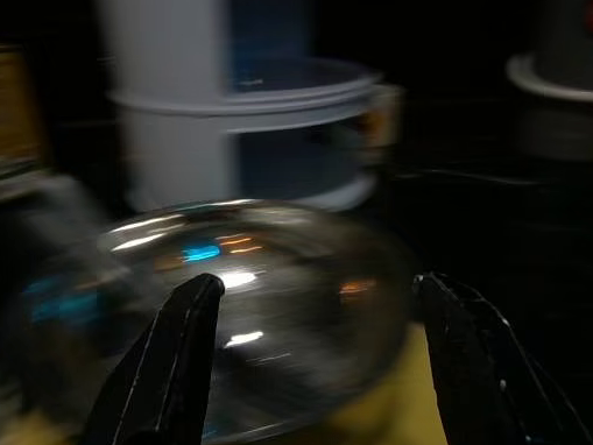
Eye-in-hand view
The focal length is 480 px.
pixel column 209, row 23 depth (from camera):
318 mm.
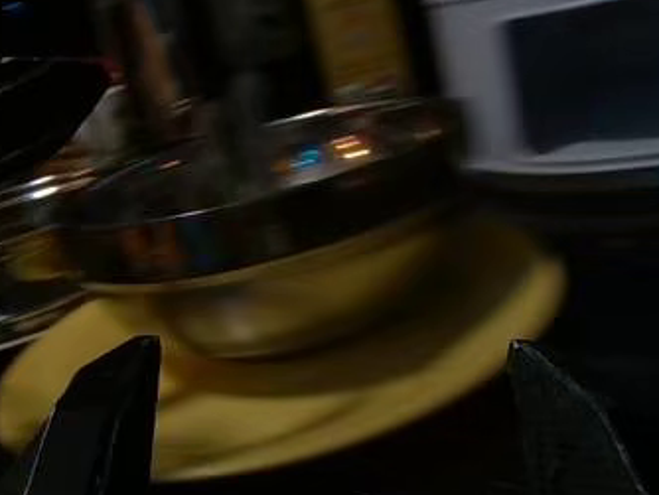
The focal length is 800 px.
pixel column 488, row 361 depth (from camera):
239 mm.
